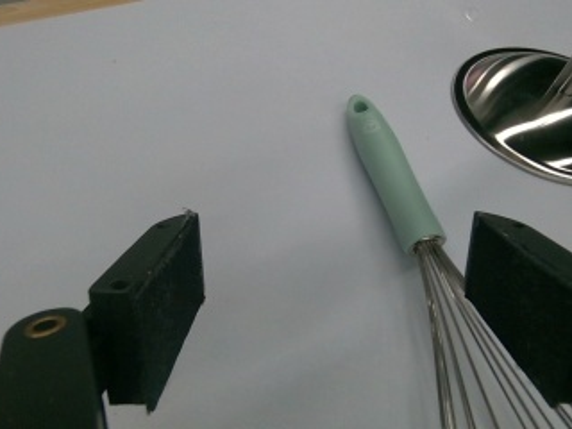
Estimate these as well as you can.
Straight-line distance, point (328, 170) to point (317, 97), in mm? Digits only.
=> 70
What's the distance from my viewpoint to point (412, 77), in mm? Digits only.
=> 304
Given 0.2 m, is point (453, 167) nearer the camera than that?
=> no
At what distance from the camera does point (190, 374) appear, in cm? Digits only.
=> 17.9
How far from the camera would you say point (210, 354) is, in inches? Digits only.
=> 7.3
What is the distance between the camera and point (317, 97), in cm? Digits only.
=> 28.7
